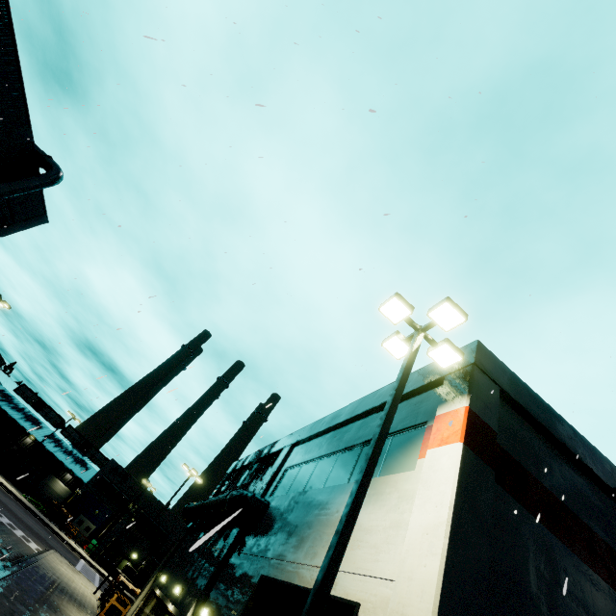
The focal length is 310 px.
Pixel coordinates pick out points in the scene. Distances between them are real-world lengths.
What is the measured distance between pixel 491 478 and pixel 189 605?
1231 cm

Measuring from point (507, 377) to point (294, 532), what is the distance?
26.1 feet

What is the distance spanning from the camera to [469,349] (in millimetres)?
8758

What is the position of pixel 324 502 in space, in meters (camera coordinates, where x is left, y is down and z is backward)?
(-0.52, 6.02, -9.51)

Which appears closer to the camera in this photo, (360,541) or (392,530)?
(392,530)

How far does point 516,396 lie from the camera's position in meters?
8.25

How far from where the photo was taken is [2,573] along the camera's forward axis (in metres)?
12.3

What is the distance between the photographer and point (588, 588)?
6.31 metres

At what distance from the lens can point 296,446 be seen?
624 inches

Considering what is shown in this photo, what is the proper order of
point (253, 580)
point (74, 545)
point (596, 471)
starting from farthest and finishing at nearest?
point (74, 545) > point (253, 580) > point (596, 471)

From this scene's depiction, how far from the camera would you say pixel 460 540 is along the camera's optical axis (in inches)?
205

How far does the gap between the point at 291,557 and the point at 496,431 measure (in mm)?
6650

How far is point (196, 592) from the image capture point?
11.8 m

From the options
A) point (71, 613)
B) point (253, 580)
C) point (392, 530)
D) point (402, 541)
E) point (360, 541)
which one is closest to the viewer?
point (402, 541)

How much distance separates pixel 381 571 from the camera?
5.94 m

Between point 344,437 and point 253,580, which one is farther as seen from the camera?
point 344,437

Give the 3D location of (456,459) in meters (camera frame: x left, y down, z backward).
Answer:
(-2.99, 3.04, -6.18)

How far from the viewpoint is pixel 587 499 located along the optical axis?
309 inches

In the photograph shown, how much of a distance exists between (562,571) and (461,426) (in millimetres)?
3274

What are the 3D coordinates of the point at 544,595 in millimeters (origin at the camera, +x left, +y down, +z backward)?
(-4378, 5324, -5707)

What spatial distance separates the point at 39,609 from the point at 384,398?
52.3 ft

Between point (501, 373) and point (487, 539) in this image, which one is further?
point (501, 373)

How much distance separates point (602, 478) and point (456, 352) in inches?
205
